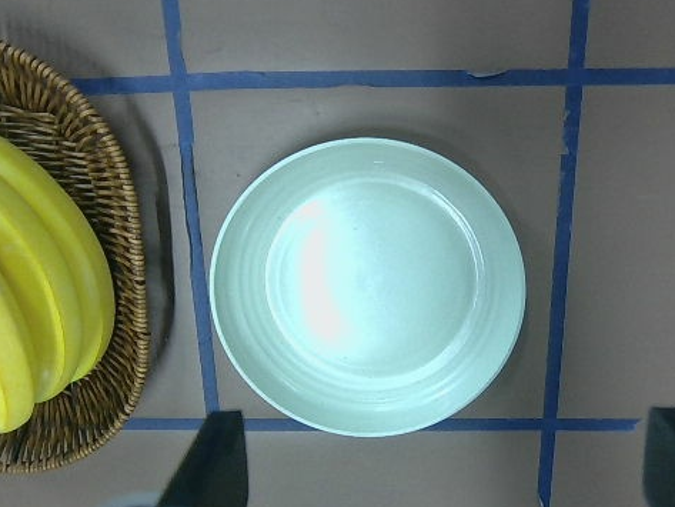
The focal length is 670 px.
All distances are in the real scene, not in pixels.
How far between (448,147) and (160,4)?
0.619 feet

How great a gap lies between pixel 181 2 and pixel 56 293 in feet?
0.593

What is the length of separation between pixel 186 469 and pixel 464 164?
0.323m

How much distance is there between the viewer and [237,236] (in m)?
0.419

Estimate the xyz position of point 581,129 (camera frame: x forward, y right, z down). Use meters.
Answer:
(0.397, 0.149, -0.076)

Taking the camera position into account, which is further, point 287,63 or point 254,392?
point 254,392

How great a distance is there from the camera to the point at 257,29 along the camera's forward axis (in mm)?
399

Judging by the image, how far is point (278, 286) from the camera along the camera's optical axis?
0.436 m

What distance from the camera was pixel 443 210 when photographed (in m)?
0.410

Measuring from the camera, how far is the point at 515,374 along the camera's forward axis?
449 mm

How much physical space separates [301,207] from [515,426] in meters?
0.215

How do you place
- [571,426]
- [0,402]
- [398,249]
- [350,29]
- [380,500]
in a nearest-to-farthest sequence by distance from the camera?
[0,402], [350,29], [398,249], [571,426], [380,500]

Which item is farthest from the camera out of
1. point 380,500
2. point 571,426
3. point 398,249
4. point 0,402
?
point 380,500

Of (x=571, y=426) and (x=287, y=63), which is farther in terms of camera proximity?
(x=571, y=426)

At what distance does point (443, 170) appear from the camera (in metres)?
0.392

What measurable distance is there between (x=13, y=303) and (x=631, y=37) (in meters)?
0.371

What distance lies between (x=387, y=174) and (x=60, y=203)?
19.2 cm

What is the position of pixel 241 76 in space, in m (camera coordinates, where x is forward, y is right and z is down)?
(0.408, -0.057, -0.106)

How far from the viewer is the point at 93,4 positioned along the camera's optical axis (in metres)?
0.405

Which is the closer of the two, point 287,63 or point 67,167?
point 287,63

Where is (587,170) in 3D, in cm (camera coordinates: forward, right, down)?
(40.3, 15.5, -5.2)

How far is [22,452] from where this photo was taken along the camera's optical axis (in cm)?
46.5

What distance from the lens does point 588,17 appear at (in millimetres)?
378
